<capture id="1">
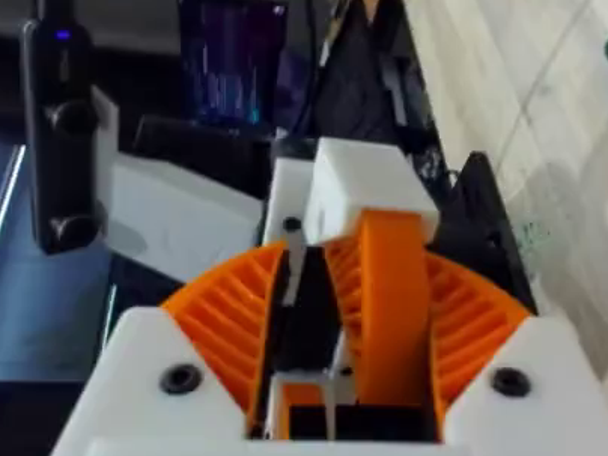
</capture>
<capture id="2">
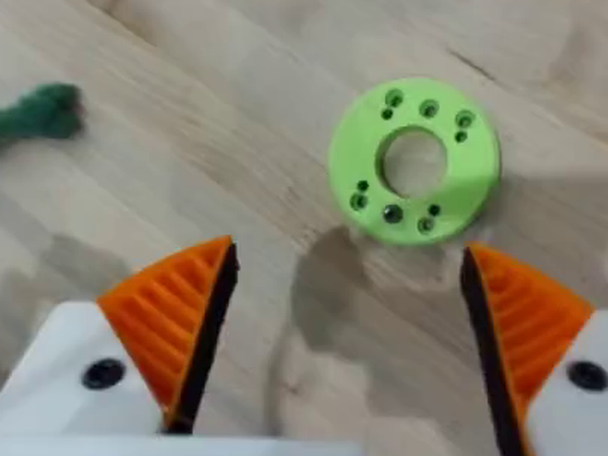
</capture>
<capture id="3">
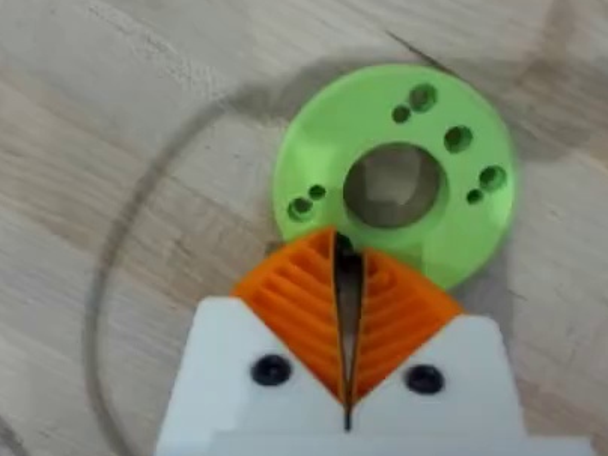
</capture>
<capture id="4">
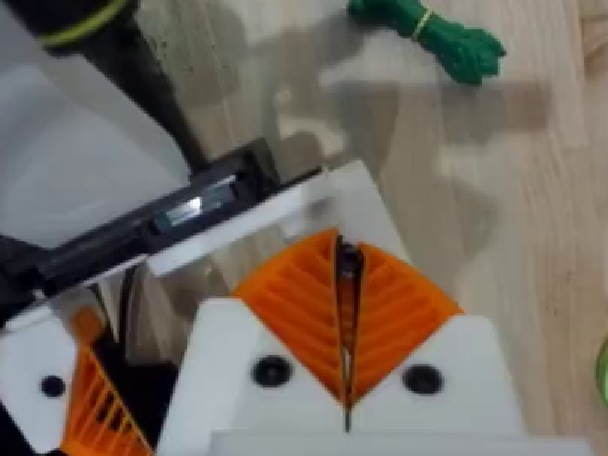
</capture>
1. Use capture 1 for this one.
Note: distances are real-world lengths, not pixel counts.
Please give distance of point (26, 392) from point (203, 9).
roughly 59 inches
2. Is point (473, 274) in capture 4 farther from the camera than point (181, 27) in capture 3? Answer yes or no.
yes
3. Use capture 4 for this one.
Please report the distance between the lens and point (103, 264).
roughly 8 inches
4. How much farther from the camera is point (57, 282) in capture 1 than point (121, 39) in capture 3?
136 inches
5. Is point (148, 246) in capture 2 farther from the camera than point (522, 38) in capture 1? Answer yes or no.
no
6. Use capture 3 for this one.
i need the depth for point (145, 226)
roughly 9 inches
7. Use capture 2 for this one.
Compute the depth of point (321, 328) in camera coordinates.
roughly 13 inches
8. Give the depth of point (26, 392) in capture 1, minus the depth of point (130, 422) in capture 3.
70 inches
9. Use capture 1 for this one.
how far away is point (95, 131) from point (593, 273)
roughly 11 inches
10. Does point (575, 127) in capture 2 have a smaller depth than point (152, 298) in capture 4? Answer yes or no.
yes
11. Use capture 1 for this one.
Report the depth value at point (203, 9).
roughly 72 inches
